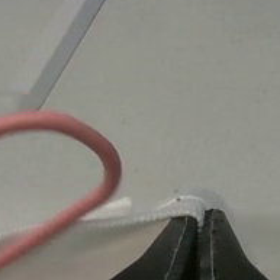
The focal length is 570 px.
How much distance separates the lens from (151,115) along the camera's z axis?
1.534 ft

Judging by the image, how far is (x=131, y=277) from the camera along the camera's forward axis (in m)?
0.097

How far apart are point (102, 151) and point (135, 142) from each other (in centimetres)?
2.7

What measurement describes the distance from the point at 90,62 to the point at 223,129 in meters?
0.171

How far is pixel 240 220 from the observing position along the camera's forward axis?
377 mm

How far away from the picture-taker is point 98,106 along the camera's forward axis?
1.652 ft

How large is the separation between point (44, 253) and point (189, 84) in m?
0.175

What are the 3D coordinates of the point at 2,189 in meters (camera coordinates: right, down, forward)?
(-0.116, 0.043, 0.508)

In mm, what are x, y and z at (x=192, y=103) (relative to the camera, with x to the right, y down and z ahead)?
(42, -29, 453)

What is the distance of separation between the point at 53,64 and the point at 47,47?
19 millimetres

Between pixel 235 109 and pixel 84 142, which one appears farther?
pixel 84 142

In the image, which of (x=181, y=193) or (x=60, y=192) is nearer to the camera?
(x=181, y=193)

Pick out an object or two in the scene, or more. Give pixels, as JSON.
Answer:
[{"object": "hanger", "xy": [51, 127]}]

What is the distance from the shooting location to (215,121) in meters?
0.431

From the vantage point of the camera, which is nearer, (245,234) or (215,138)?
(245,234)

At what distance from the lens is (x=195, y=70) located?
18.51 inches

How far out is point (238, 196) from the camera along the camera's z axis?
1.269 ft

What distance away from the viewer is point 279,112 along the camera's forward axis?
0.407m
